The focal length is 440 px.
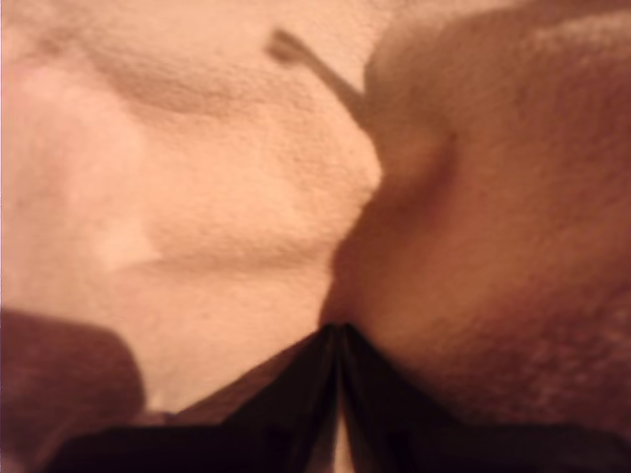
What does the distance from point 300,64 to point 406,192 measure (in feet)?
0.149

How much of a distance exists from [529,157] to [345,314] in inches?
2.47

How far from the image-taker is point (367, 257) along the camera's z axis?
5.02 inches

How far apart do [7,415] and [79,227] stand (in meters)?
0.044

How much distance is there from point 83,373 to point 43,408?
1.0cm

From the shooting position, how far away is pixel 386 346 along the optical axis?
0.386 feet

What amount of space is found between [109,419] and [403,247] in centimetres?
8.5

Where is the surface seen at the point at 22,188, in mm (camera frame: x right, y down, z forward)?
(-68, -13, 101)

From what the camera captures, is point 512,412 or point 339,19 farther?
point 339,19

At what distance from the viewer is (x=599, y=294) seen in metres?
0.087

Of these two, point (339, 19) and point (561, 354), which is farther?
point (339, 19)

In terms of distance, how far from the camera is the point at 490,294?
103 mm

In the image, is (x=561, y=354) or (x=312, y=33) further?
(x=312, y=33)

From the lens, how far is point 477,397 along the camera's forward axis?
0.321 feet

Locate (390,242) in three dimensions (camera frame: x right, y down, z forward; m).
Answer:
(0.018, -0.001, 0.126)

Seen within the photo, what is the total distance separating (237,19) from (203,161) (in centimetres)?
3.7

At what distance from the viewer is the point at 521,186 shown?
0.105 meters

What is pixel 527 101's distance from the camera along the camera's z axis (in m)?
0.109

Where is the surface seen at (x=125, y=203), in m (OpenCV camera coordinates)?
(-0.051, -0.011, 0.114)

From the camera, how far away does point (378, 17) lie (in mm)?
124

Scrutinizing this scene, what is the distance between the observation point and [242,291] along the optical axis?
123 millimetres
